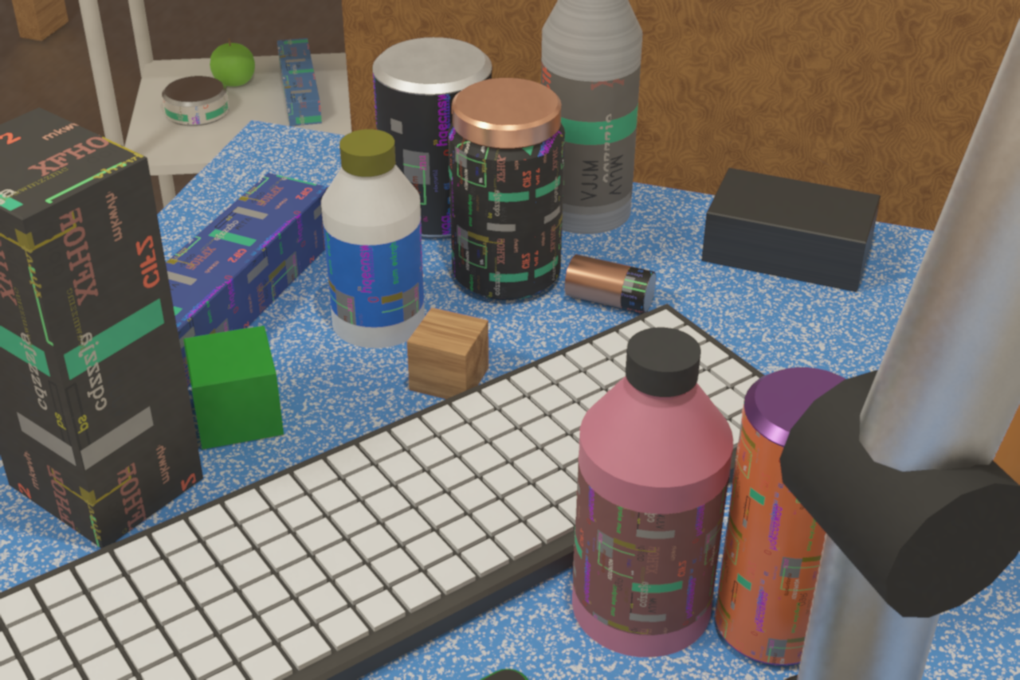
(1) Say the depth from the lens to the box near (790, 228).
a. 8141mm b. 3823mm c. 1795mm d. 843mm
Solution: d.
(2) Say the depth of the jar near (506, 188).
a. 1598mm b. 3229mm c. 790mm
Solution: c.
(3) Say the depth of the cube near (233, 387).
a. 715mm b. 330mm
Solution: a.
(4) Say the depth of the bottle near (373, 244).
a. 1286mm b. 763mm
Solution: b.
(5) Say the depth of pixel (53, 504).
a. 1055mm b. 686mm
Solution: b.
